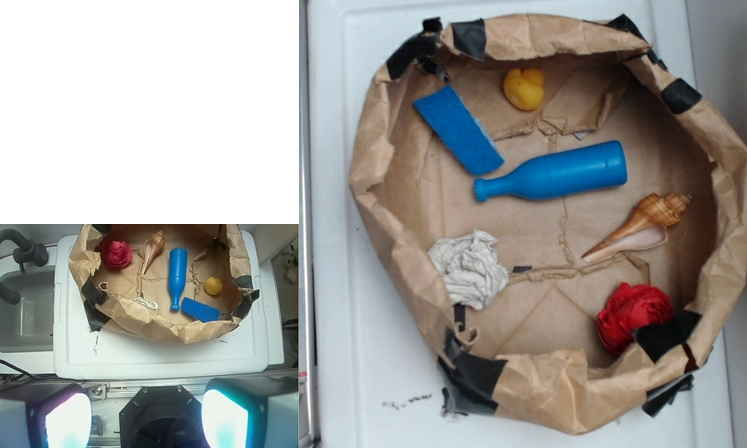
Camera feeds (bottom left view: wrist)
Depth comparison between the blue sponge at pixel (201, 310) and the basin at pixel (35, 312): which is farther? basin
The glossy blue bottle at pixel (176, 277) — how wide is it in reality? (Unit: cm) 3.3
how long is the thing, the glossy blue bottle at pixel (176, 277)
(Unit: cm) 11.7
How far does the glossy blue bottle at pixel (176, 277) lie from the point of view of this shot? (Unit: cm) 29.0
